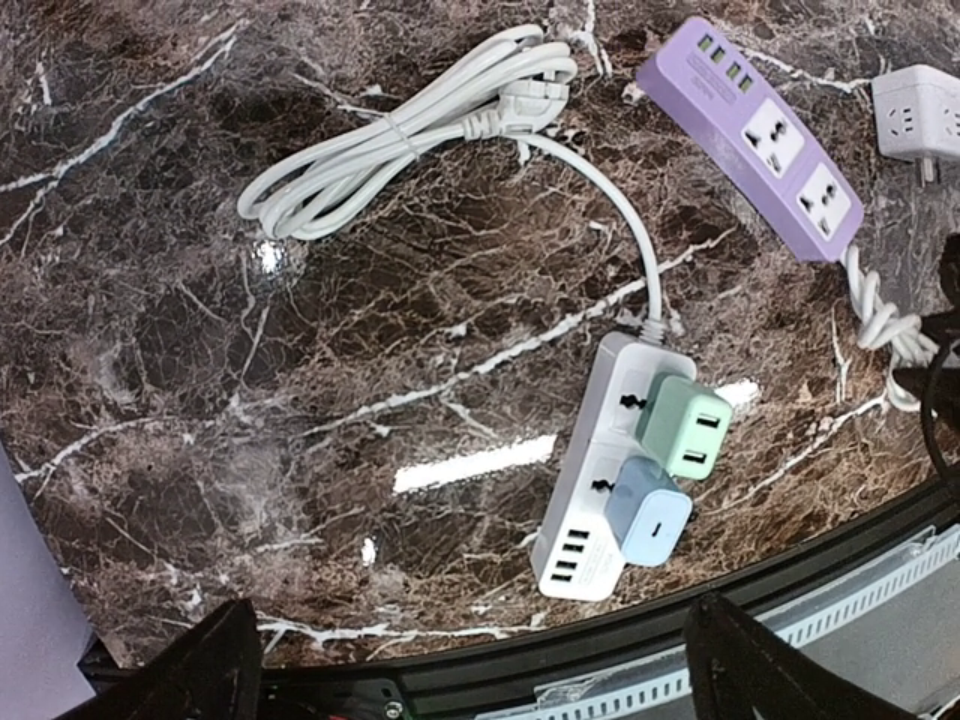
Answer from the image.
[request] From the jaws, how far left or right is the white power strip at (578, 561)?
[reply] My estimate is 6.1 centimetres to the right.
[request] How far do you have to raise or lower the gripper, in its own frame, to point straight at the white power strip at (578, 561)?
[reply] The gripper should go 13.3 centimetres down.
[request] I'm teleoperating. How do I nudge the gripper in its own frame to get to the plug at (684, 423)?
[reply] Move 9.4 centimetres to the right, 2.6 centimetres down and 12.5 centimetres forward.
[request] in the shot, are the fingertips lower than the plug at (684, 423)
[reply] Yes.
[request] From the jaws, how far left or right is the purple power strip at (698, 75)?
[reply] My estimate is 11.5 centimetres to the right.
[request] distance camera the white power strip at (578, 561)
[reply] Looks like 28.0 centimetres.
